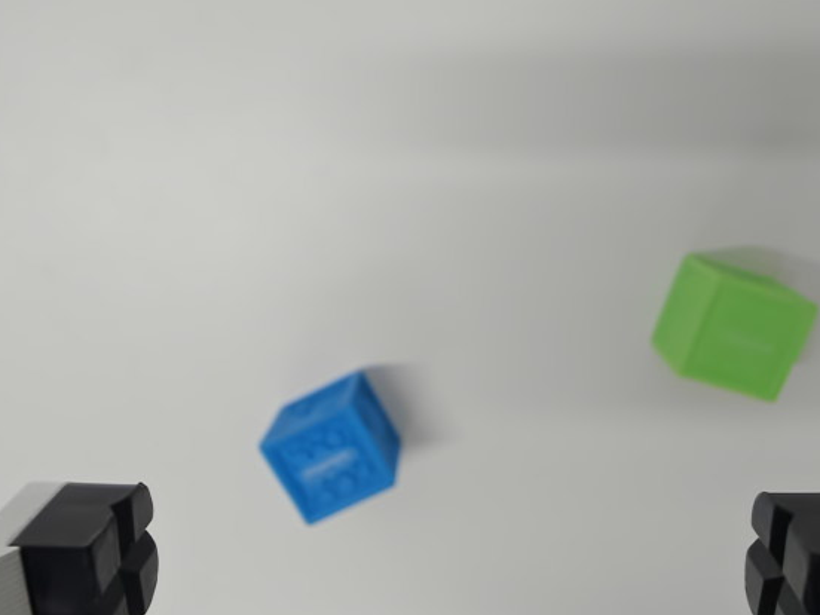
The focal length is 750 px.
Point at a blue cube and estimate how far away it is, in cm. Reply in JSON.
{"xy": [333, 444], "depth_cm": 39.3}
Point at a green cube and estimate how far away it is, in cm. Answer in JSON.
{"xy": [733, 326], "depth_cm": 37.5}
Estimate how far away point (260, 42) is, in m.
0.391
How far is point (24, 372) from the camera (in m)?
0.435
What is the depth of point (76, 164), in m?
0.406
